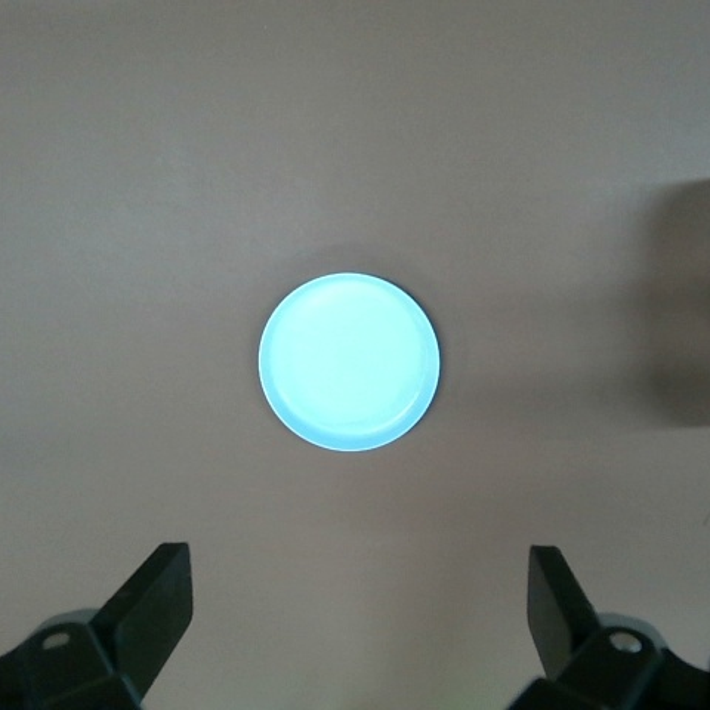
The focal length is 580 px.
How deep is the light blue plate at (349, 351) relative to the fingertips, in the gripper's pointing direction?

44.2 cm.

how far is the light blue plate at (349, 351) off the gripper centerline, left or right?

Left 3.8 cm.

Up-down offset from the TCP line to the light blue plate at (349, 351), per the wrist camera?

Up 3.4 cm.

